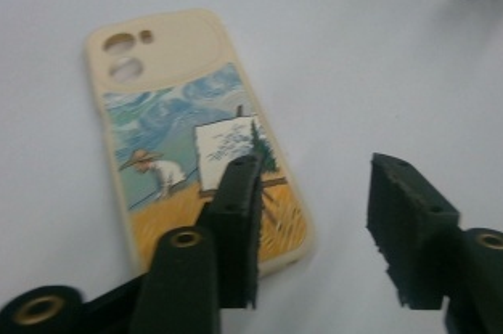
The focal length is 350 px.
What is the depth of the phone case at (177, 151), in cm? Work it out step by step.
Physical span ≈ 8.0 cm
Edges: (111, 168), (269, 129)
Span in the image = √((269 − 111)² + (168 − 129)²) = 163 px
Distance from the camera = focal length × physical span ÷ span in the image = 350 × 8.0 ÷ 163 = 17.2 cm
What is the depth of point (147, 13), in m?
0.234
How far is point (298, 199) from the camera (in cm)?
16.9
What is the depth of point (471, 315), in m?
0.064
